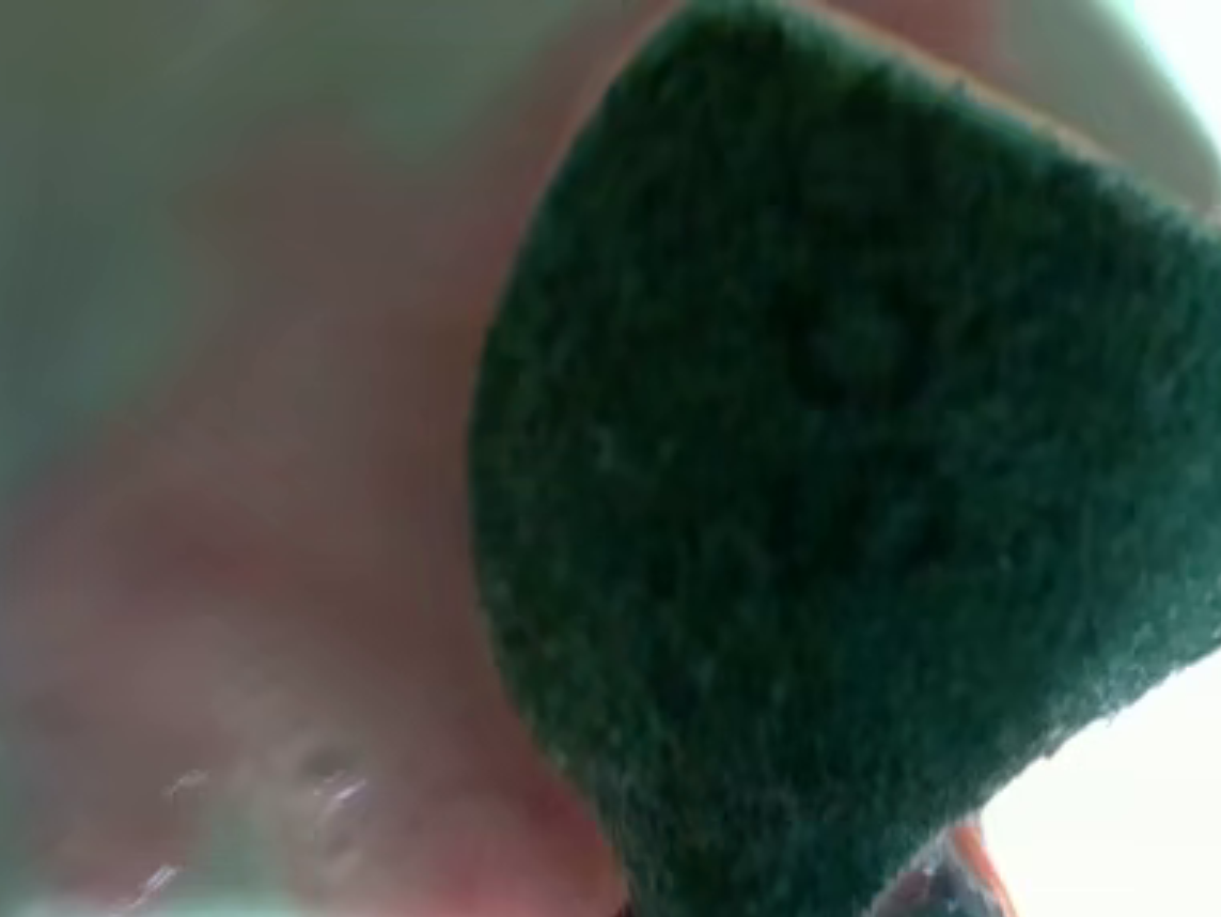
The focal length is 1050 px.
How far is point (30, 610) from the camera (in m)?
0.083
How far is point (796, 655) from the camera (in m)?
0.082
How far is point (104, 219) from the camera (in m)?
0.075
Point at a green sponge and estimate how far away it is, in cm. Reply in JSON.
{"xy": [934, 437], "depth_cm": 8.0}
